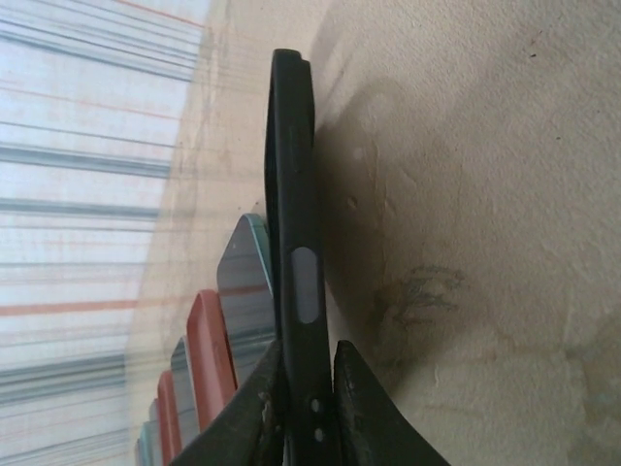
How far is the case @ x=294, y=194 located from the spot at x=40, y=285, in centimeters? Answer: Around 62.6 cm
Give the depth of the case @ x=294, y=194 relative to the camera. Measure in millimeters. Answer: Around 101 mm
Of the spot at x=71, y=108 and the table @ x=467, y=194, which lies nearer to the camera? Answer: The table @ x=467, y=194
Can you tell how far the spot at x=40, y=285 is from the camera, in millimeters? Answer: Around 572 mm
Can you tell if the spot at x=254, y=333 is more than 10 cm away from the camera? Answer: Yes
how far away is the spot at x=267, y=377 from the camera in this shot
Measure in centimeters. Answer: Around 7.7 cm
